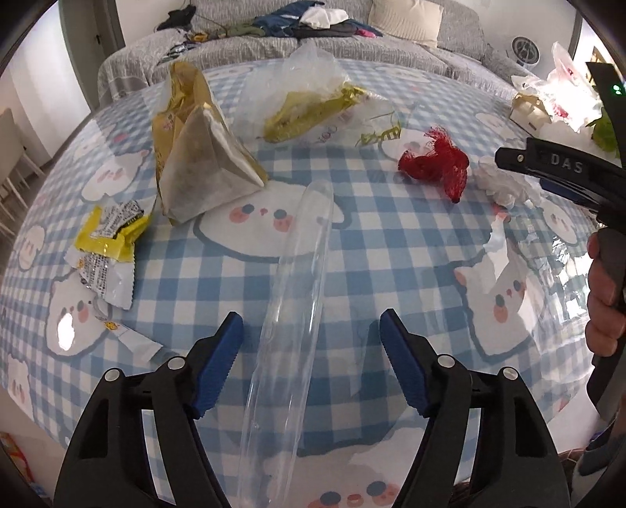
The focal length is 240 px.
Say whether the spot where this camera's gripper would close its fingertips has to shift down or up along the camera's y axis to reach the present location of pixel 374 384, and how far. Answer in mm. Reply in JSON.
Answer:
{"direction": "down", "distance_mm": 32}

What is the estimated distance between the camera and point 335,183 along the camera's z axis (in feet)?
0.574

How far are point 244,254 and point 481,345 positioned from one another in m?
0.161

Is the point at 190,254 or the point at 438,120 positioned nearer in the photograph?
the point at 190,254

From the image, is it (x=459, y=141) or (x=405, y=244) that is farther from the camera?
(x=459, y=141)

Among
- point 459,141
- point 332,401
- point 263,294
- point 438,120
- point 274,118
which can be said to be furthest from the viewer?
point 438,120

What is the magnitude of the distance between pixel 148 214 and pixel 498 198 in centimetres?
28.5

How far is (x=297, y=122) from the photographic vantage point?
155mm

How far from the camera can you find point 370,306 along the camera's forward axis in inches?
5.13

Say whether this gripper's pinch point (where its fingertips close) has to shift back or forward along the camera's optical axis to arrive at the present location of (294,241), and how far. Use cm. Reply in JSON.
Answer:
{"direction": "forward", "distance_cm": 1.9}

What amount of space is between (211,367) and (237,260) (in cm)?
7.8

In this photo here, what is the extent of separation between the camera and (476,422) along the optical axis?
0.304 feet

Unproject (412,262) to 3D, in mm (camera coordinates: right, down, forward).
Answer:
(65, 4, 144)

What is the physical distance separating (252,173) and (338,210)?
0.063m

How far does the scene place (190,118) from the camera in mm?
93

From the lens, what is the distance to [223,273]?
0.138 metres

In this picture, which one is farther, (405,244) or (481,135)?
(481,135)

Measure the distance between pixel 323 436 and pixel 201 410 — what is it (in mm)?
68

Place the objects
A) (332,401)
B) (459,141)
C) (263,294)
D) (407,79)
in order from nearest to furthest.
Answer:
1. (332,401)
2. (263,294)
3. (459,141)
4. (407,79)

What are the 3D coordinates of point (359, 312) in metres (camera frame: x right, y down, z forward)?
(0.027, 0.031, 0.129)

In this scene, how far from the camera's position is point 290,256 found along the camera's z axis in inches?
5.68

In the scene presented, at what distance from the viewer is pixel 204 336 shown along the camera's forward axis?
0.119 meters

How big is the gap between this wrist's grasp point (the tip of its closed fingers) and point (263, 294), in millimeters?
30

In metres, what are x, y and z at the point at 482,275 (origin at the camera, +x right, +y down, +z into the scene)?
(0.123, 0.013, 0.140)

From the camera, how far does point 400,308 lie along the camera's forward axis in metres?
0.130

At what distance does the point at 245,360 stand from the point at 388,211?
134 mm

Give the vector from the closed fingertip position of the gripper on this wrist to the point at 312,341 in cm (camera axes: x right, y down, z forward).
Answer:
(0.1, 1.0, -1.0)
